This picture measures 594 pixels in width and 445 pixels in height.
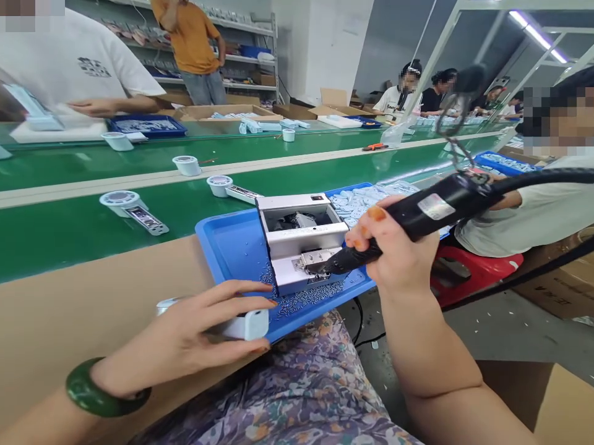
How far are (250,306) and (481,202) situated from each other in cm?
24.4

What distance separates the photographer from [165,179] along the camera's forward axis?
1.971 feet

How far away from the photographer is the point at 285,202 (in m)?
0.34

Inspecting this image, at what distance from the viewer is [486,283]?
0.73 meters

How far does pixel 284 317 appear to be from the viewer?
1.057ft

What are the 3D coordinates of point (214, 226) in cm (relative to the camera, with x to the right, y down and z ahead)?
(-17.3, 1.0, 46.9)

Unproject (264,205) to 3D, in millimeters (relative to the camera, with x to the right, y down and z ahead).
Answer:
(-51, -37, 332)

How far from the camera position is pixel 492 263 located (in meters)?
0.76

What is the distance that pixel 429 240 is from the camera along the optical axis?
15.1 centimetres

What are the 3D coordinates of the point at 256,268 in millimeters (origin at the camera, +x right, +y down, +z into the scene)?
(-75, 116, 398)

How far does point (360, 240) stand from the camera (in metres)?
0.17

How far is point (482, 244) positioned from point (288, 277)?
0.87m

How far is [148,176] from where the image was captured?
604mm

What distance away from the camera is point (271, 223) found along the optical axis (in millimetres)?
360
